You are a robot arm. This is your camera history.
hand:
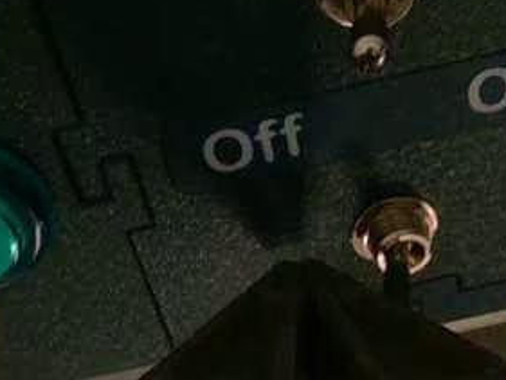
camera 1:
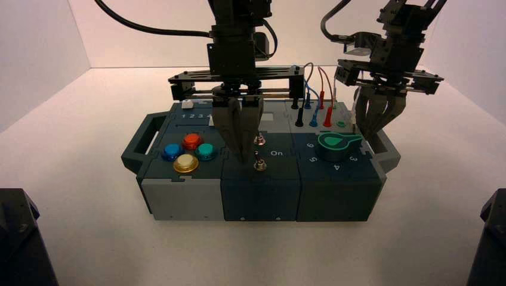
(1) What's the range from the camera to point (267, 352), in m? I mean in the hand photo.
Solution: Depth: 0.099 meters.
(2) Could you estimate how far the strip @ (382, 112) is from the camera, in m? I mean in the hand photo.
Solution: 0.138 meters.
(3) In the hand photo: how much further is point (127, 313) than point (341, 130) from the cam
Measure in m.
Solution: I'd say 0.021 meters.
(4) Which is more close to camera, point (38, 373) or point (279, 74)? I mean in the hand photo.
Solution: It's point (279, 74).
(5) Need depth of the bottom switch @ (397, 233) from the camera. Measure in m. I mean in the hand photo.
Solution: The depth is 0.148 meters.
